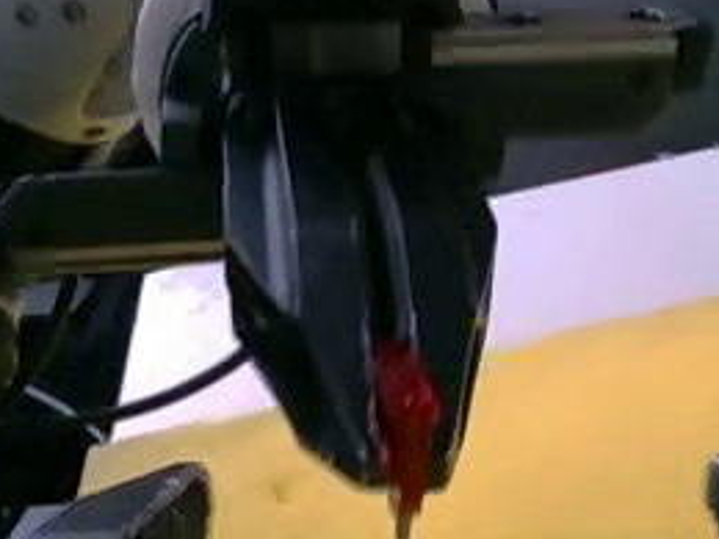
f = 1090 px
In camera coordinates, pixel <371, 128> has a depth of 6 in.
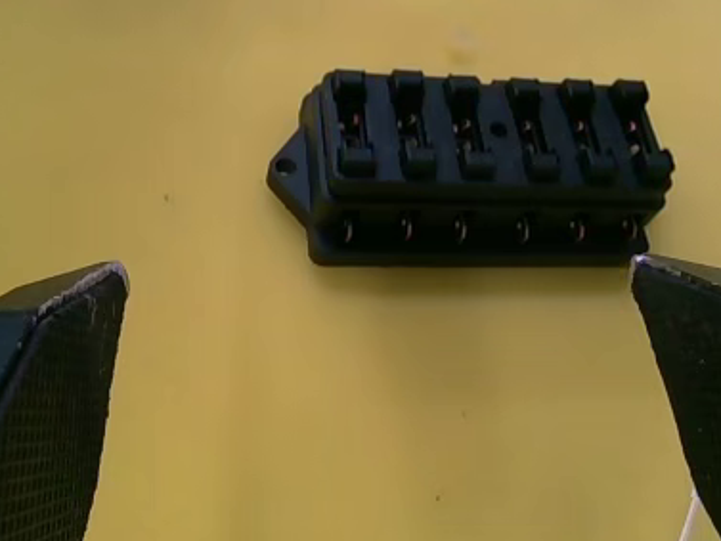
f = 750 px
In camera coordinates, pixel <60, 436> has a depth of 3 in.
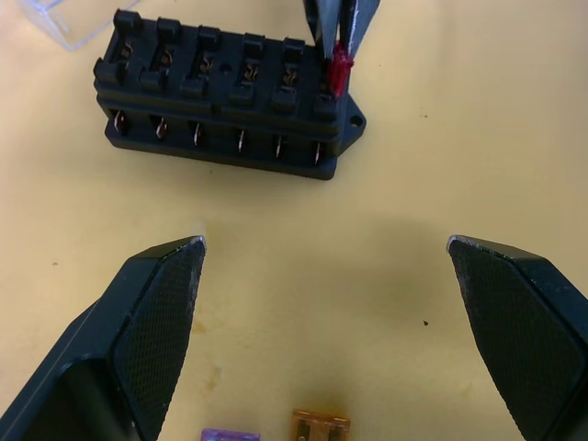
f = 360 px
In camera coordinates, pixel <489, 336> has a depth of 3 in.
